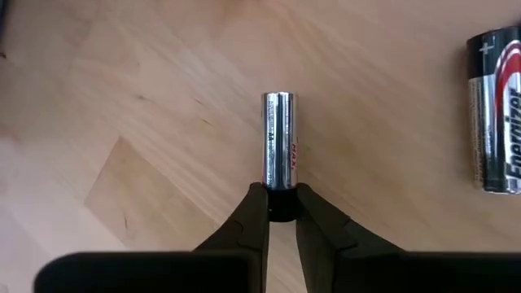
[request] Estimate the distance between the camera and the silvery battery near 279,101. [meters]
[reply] I'd say 0.091 meters.
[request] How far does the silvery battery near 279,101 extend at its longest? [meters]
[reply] It's 0.034 meters long.
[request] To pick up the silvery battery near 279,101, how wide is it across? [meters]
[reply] 0.012 meters, roughly.
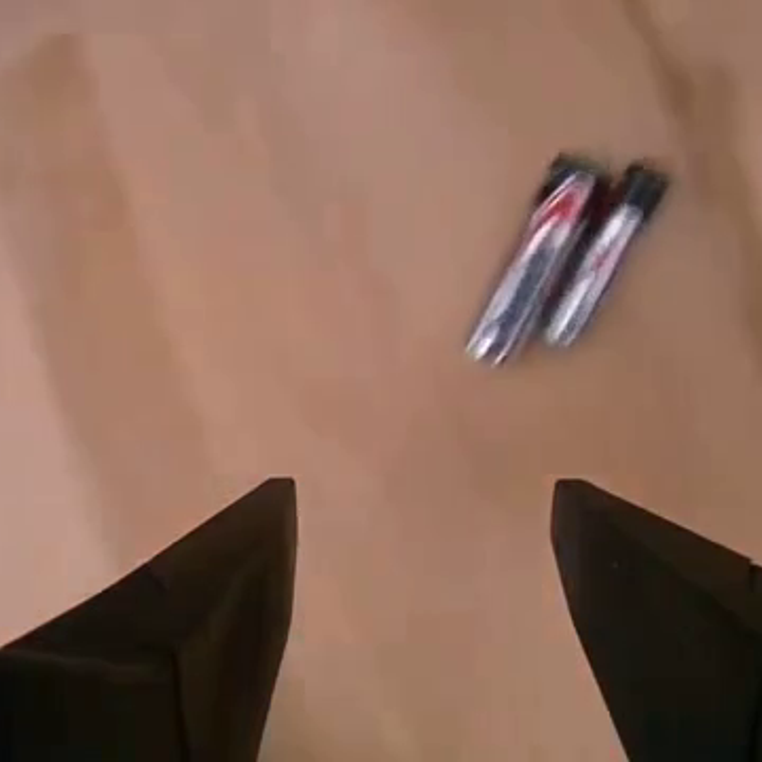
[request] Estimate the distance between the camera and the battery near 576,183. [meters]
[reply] I'd say 0.157 meters.
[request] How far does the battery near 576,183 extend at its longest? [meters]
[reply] It's 0.052 meters long.
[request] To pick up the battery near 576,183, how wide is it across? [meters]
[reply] 0.012 meters, roughly.
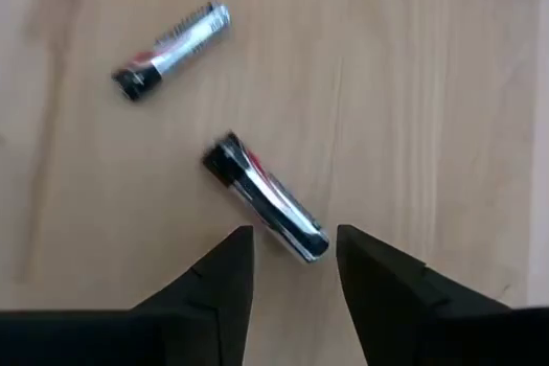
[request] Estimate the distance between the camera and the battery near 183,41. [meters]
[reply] I'd say 0.114 meters.
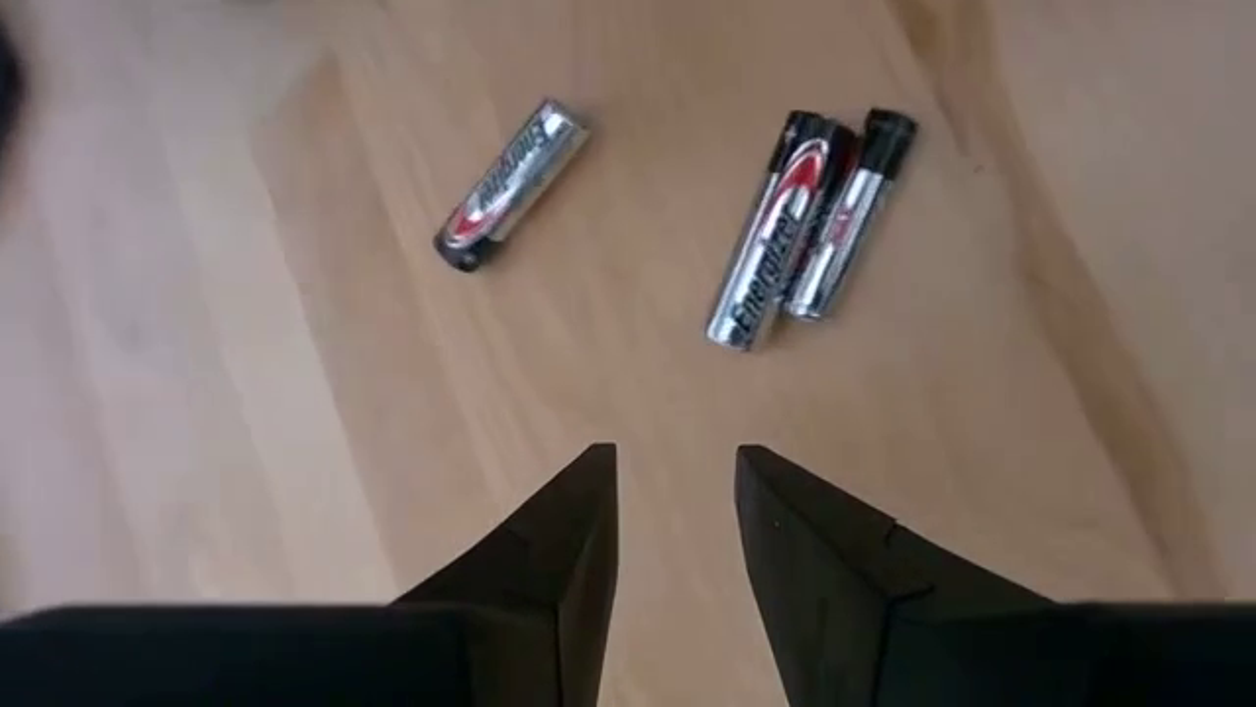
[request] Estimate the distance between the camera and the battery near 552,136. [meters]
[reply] I'd say 0.155 meters.
